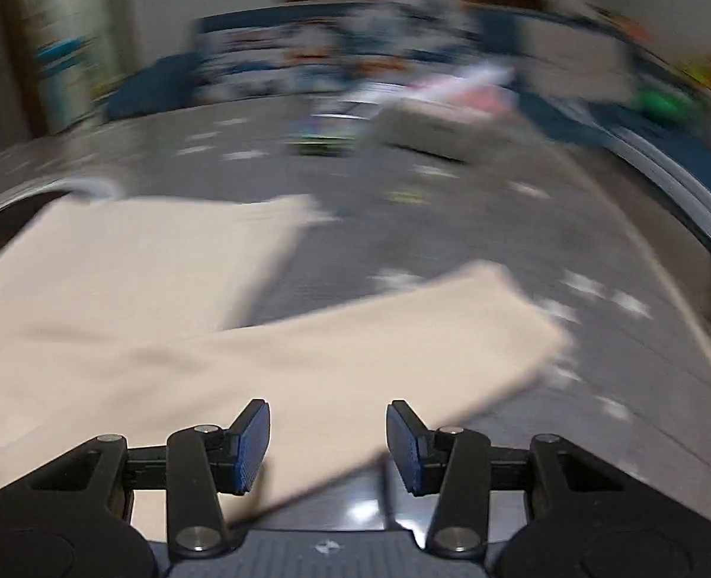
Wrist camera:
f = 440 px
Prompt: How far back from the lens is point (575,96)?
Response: ~1.76 m

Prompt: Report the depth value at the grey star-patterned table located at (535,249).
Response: ~0.30 m

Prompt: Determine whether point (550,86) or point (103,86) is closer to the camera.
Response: Point (550,86)

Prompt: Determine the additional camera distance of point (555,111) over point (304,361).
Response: ~1.36 m

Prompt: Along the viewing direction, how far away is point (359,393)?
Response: ~0.20 m

